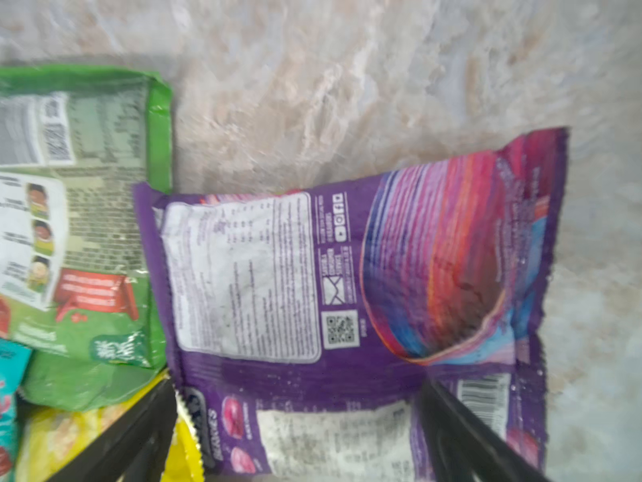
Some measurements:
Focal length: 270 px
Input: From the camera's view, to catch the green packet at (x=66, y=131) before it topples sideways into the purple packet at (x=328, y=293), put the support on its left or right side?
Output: right
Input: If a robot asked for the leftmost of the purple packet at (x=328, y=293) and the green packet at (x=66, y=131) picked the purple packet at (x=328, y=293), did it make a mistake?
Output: yes
